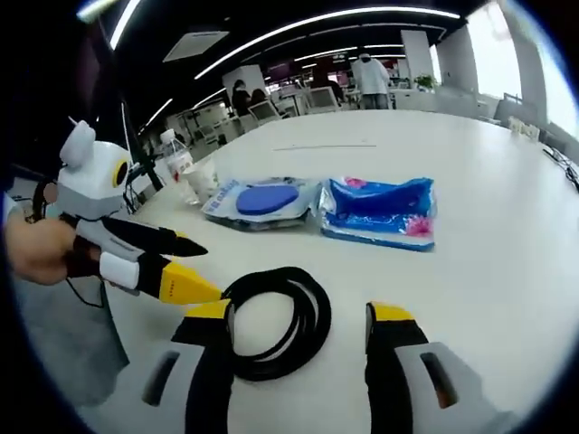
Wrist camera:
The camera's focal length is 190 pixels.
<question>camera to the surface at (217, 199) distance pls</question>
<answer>323 mm</answer>
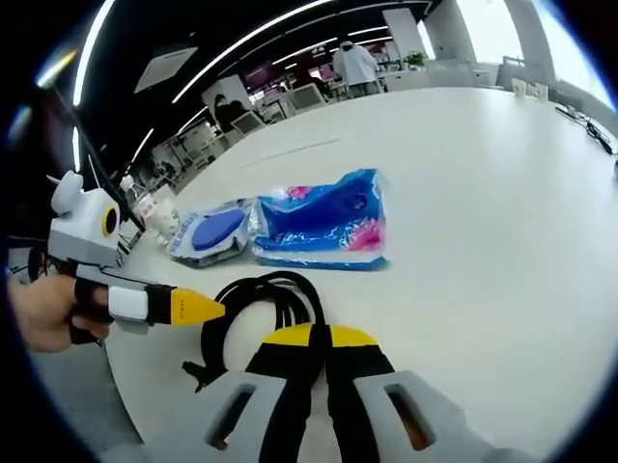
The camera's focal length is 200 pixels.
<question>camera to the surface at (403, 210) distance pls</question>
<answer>171 mm</answer>
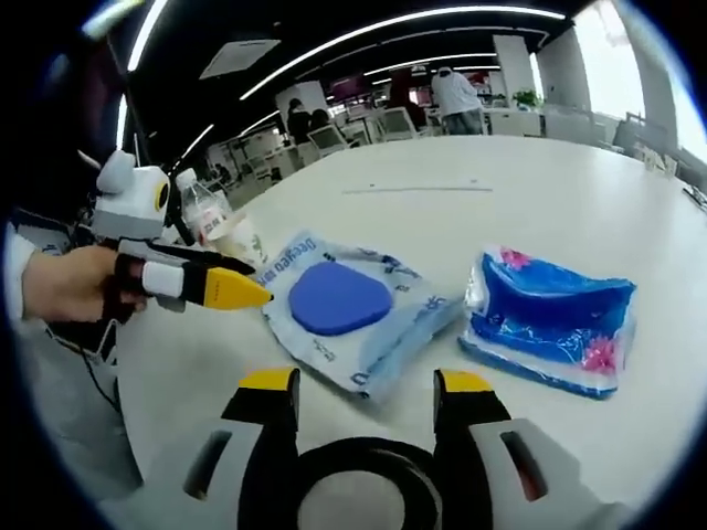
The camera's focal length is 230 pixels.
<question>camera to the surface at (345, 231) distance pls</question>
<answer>324 mm</answer>
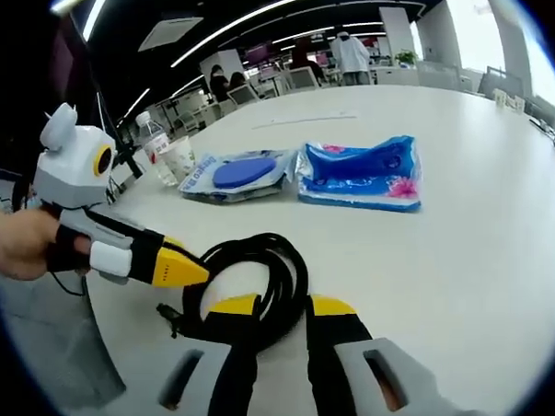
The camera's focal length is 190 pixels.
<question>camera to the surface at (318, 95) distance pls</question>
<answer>707 mm</answer>
